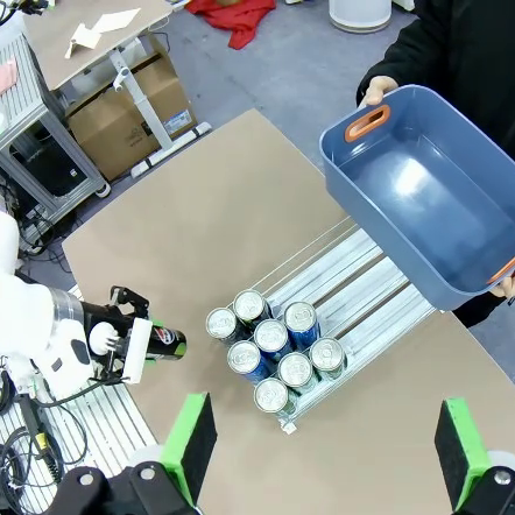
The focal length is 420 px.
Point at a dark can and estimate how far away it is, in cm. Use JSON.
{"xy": [270, 332], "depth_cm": 63.8}
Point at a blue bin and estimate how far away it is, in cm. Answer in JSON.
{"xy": [442, 198], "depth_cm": 58.7}
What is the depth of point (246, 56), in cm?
228.3
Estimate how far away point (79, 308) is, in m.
0.446
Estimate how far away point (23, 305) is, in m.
0.370
